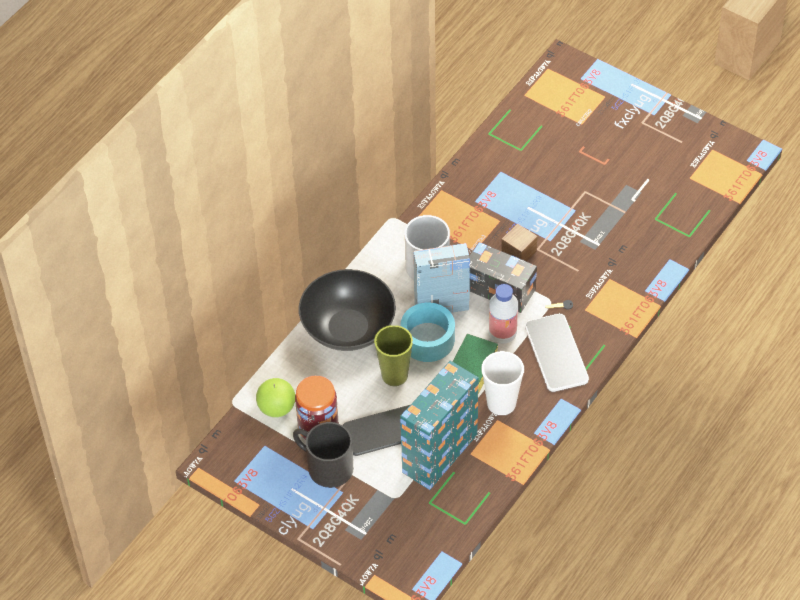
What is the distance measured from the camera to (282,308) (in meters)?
4.692

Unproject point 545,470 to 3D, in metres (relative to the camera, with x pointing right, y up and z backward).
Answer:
(0.310, -0.363, -4.682)

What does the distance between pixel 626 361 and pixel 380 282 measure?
1001 mm

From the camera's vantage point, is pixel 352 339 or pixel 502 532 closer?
pixel 352 339

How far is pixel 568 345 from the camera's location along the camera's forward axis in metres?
3.982

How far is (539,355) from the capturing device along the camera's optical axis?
13.027 ft

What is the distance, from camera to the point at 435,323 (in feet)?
13.203

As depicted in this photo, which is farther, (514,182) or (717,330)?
(717,330)

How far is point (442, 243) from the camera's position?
4.090m

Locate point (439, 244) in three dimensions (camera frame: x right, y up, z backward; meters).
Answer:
(0.074, 0.104, -4.101)

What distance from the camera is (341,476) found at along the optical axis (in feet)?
12.476

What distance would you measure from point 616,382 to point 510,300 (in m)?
0.953

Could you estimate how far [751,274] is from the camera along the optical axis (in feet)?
16.339

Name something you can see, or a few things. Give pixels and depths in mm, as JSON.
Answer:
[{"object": "cup", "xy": [502, 381], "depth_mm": 3911}, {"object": "box", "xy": [443, 277], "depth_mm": 3948}]

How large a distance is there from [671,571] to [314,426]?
41.55 inches

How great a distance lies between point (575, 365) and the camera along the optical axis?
155.76 inches

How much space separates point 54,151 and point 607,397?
4.799 ft

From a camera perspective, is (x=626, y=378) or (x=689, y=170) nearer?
(x=689, y=170)
